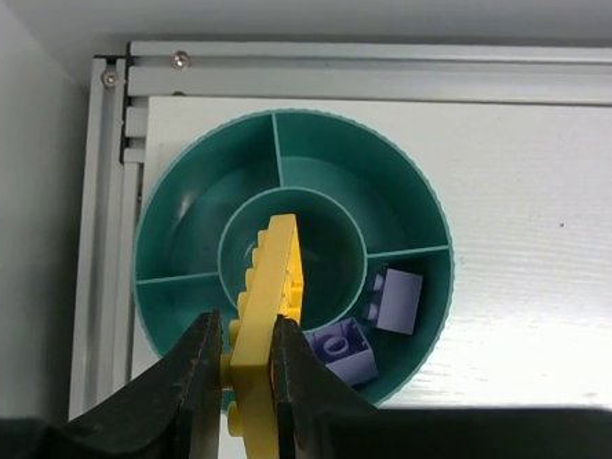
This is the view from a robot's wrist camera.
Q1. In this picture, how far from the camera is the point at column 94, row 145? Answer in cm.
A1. 39.7 centimeters

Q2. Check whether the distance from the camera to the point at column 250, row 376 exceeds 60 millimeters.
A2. yes

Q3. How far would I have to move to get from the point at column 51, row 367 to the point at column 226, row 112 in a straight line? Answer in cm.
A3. 24.7 centimeters

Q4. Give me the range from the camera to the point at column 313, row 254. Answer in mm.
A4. 291 millimeters

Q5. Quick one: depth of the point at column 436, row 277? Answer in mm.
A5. 268 millimeters

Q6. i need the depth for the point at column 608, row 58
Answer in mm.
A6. 382 millimeters

